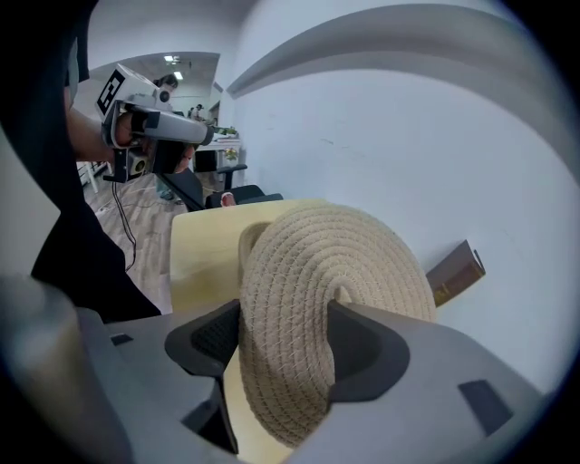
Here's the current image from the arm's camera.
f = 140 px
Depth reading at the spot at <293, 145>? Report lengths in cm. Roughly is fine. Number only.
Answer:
72
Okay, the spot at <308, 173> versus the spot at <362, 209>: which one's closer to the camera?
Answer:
spot at <362, 209>
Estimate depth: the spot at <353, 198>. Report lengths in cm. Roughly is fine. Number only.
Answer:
50
